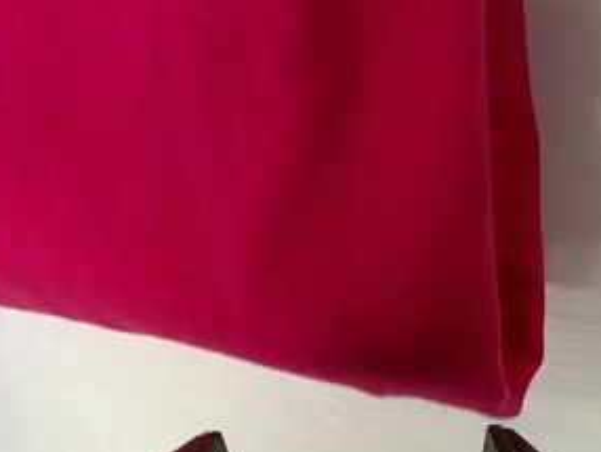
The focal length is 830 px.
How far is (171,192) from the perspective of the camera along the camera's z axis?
0.188 m

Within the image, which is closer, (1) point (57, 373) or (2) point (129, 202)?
(2) point (129, 202)

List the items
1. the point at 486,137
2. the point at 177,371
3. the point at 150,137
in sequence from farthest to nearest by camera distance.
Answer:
the point at 177,371 > the point at 150,137 > the point at 486,137

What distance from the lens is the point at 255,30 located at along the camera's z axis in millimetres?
166

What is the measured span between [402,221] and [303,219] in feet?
0.070

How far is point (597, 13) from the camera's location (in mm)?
155

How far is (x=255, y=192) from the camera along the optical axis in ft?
0.573

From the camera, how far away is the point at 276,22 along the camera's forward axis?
163 millimetres

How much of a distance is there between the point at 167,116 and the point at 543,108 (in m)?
0.078

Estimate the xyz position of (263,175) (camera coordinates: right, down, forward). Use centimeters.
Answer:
(-0.7, -1.0, 17.3)

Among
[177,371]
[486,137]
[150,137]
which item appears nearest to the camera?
[486,137]

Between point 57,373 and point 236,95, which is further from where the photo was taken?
point 57,373

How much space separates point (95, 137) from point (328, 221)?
5.9 centimetres

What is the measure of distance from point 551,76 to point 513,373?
0.061 m

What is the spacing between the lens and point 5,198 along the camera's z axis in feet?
0.695

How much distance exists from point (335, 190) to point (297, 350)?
38mm

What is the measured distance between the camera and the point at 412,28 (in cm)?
15.2

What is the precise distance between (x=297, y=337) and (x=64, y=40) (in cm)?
8.1

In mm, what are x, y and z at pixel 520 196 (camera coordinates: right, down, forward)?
(43, -6, 161)

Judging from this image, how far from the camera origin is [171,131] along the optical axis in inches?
7.23

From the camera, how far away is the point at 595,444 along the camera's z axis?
7.77 inches

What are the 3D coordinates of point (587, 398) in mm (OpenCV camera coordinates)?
(69, 41, 193)
